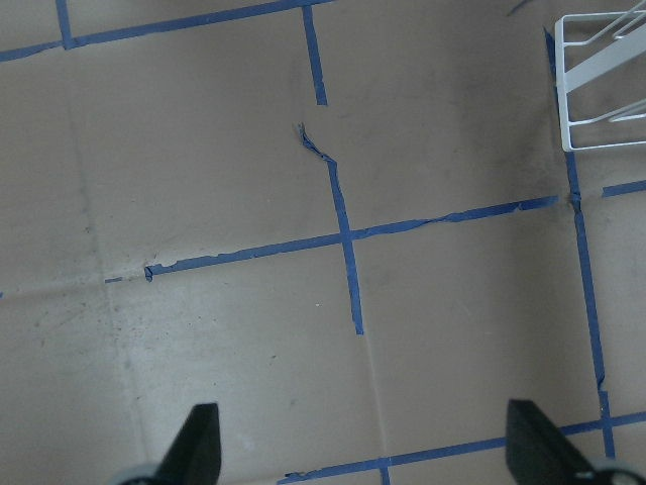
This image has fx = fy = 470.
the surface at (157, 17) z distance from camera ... 46 cm
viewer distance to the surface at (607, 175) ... 47 cm
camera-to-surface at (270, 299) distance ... 48 cm
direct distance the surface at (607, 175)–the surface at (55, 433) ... 63 cm
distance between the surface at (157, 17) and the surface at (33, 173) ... 20 cm
